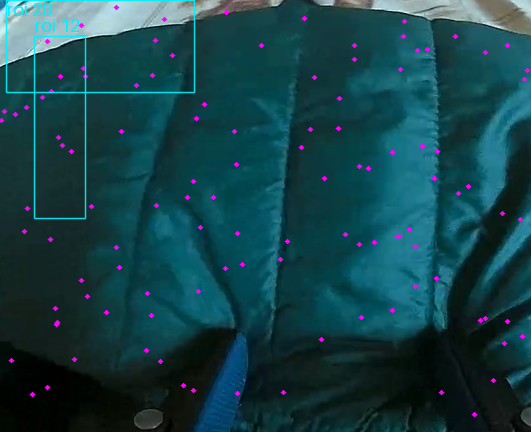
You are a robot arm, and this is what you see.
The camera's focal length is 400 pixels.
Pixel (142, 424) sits 2.9 in from the camera.
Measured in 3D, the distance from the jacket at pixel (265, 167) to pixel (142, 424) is 3.3 in.
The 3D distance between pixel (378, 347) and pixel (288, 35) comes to 4.8 in.
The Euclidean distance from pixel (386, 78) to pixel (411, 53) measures 0.7 in.
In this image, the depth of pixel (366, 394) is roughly 4.4 in.
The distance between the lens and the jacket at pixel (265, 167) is 5.0 in.
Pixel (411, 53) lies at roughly 5.3 in from the camera.
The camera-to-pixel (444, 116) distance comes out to 4.8 in.
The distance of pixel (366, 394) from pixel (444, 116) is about 3.7 in.
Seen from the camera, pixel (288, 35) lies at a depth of 5.9 in.
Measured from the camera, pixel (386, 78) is 5.2 in away.
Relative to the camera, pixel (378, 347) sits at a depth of 4.4 in.
